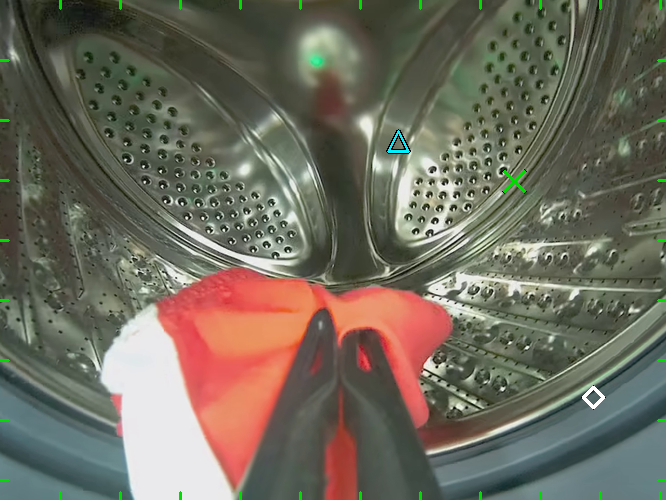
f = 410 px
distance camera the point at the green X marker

~0.401 metres.

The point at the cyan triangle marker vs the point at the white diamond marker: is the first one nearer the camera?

No.

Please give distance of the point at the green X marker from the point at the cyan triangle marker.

~0.124 metres.

